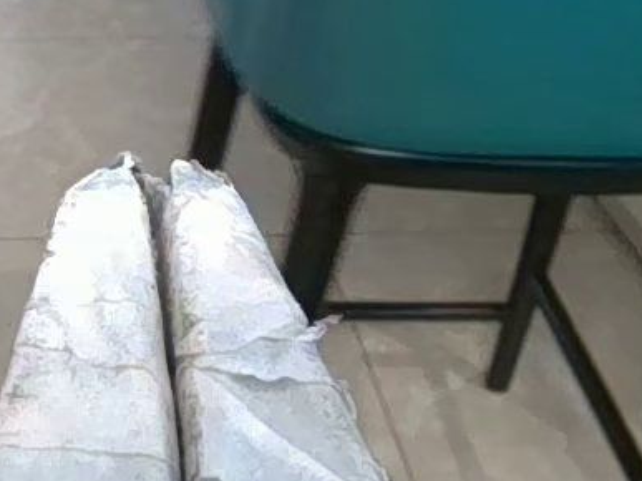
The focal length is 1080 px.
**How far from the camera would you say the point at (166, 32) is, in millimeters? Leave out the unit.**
1923

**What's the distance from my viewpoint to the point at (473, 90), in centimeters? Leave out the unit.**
59.5

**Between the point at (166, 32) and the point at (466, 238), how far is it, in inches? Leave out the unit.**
27.7

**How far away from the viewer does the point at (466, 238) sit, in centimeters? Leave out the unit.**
153.7

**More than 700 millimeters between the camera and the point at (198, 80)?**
yes

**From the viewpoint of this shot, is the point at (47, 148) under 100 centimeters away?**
no

